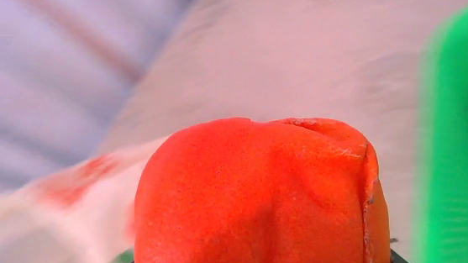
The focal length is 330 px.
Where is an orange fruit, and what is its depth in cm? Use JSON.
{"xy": [262, 244], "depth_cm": 6.8}
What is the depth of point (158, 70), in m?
0.654
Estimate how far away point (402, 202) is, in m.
0.316
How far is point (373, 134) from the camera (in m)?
0.364
